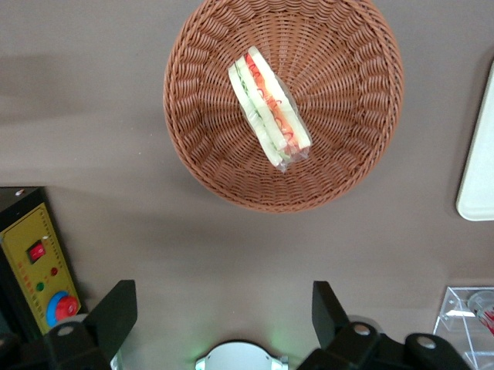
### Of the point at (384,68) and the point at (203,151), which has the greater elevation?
The point at (384,68)

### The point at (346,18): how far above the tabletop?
3.2 centimetres

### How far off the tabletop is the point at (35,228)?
5.3 centimetres

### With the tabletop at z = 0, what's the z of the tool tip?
30.6 centimetres

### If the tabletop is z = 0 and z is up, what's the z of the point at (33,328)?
12.5 centimetres

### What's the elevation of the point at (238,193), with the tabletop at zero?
4.5 centimetres

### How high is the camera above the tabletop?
43.2 centimetres

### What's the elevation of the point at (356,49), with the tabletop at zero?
1.7 centimetres

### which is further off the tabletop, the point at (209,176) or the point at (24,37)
The point at (209,176)

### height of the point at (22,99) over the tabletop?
0.0 centimetres

